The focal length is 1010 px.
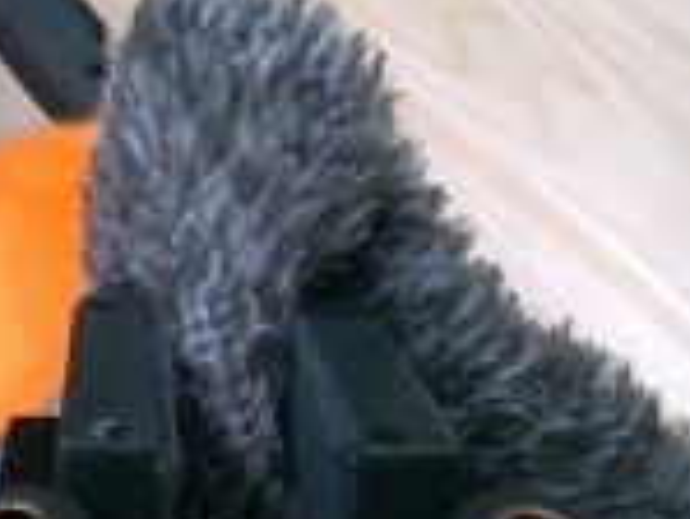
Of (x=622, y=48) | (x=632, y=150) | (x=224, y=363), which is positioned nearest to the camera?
(x=224, y=363)

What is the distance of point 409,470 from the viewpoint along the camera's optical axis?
0.238 ft

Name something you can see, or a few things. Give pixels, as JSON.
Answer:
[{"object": "fuzzy grey cloth", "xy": [294, 196]}]

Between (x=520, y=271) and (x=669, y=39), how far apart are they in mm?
92

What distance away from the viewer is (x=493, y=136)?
0.975ft

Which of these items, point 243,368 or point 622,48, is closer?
point 243,368

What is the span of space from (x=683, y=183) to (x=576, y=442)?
7.82 inches

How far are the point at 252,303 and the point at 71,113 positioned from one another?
7.0 cm

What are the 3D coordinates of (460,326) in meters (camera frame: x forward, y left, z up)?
(0.099, -0.010, -0.006)

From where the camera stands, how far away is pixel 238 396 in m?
0.088

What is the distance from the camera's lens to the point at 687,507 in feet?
0.327

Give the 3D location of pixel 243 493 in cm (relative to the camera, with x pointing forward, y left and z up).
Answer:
(8.7, 0.9, -2.0)

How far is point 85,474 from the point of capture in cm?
6.9

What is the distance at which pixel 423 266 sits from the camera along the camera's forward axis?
10.0 centimetres

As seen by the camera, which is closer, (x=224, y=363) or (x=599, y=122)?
(x=224, y=363)

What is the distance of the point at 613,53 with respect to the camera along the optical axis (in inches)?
12.32

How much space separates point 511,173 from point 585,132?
0.079 ft

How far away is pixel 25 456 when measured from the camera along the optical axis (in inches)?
3.12
